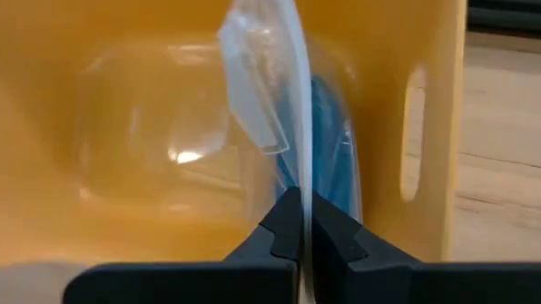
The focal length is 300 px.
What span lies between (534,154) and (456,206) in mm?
65

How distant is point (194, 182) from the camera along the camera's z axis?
0.792 feet

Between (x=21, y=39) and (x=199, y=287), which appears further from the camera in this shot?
(x=21, y=39)

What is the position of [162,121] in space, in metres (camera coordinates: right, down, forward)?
(-0.089, -0.026, 0.245)

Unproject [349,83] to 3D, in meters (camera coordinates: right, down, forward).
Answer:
(0.060, -0.052, 0.220)

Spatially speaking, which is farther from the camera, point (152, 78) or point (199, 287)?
point (152, 78)

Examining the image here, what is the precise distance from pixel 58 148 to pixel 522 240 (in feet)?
1.198

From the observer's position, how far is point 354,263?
0.057m

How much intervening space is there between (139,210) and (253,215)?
3.88 inches

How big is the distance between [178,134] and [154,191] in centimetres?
5.1

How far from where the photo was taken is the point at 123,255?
0.766 ft

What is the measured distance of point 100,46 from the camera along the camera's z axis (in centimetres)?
24.5

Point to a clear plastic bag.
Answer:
(283,122)

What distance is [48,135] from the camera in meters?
0.237

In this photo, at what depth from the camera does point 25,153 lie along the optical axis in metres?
0.222

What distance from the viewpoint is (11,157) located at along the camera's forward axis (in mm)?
211

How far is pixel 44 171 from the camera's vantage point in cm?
23.5
